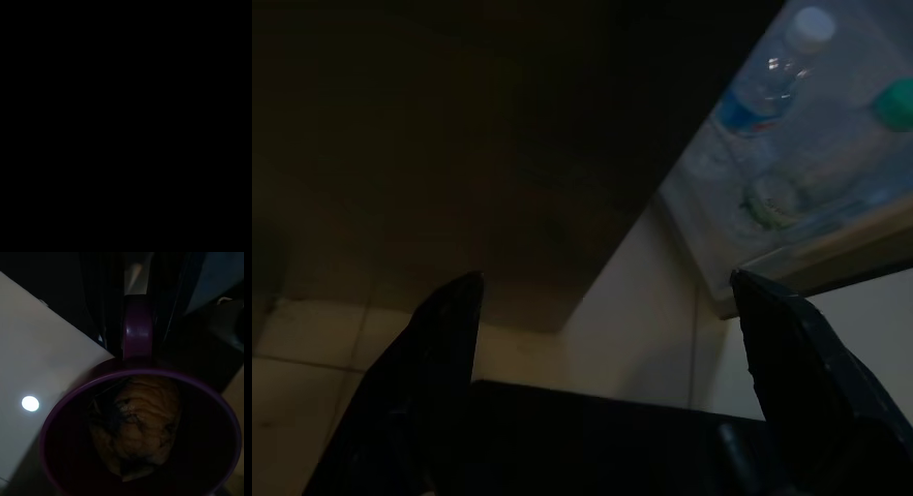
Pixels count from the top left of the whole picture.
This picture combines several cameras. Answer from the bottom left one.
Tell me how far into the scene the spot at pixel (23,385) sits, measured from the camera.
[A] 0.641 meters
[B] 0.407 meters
A
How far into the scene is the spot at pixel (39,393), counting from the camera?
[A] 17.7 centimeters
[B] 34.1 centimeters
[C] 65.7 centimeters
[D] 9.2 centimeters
C
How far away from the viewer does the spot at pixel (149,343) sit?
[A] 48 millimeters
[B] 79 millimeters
B
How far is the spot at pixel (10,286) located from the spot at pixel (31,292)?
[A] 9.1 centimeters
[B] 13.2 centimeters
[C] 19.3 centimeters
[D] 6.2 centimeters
D
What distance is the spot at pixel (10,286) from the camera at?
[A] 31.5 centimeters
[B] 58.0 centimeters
B
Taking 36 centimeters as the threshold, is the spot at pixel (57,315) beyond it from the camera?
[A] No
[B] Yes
B
